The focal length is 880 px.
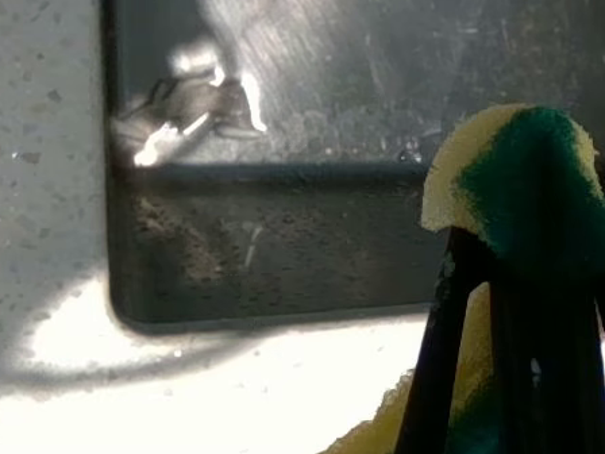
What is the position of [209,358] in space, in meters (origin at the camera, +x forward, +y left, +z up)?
(0.301, 0.029, -0.044)

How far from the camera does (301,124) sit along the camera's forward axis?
50.2cm

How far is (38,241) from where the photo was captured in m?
0.281

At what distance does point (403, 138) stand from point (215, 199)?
0.408 ft

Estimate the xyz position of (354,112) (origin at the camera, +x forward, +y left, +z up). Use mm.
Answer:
(509, -32, 65)

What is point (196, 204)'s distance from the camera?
17.77 inches

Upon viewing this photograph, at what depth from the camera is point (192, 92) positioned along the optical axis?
1.595 ft

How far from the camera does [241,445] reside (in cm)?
31.0

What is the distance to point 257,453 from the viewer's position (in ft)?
1.025

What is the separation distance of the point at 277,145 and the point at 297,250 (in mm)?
126

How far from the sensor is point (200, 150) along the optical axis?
0.490m

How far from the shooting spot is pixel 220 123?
1.612 ft

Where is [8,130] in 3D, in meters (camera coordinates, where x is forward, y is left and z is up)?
(0.273, 0.083, 0.028)

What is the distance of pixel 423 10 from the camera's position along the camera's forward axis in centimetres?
51.1
